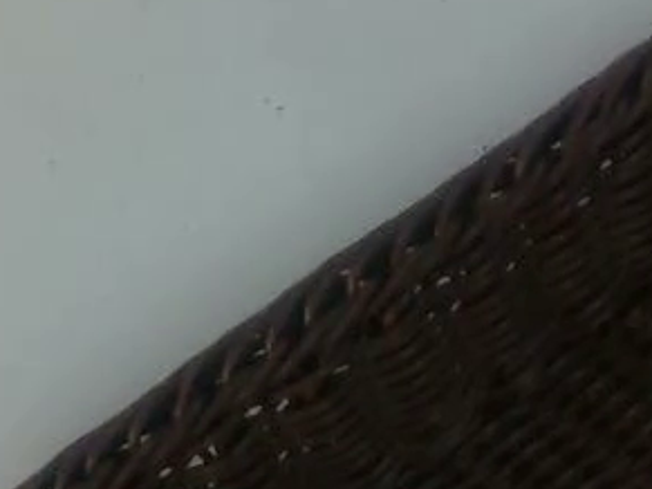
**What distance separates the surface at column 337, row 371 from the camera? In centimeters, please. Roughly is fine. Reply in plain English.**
31 cm.

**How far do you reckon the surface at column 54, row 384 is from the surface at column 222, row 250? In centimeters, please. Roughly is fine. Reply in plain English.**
roughly 6 cm

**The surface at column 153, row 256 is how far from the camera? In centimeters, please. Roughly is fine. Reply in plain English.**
Approximately 39 cm.

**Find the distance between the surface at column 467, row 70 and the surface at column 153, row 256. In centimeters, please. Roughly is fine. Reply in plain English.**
approx 11 cm

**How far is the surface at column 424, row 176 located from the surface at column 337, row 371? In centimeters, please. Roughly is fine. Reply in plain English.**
Around 10 cm.

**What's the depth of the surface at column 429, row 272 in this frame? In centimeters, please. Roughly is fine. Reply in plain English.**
31 cm from the camera.

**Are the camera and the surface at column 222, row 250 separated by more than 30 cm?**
yes

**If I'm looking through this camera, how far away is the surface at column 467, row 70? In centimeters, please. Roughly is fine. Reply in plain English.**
41 cm from the camera.

